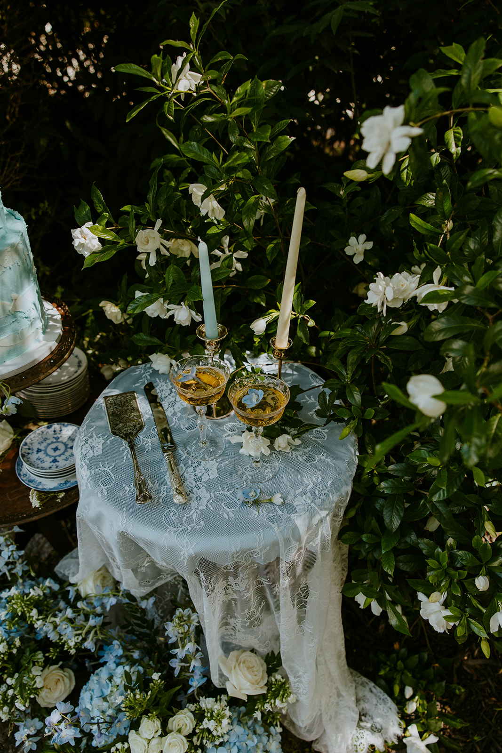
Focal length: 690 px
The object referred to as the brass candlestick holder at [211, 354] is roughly 14.8 centimeters long.
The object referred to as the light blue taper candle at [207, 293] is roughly 14.4 centimeters long.
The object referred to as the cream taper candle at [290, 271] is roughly 21.9 centimeters long.
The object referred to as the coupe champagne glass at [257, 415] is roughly 16.7 centimeters long.
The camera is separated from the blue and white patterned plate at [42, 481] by 132.4 centimeters.
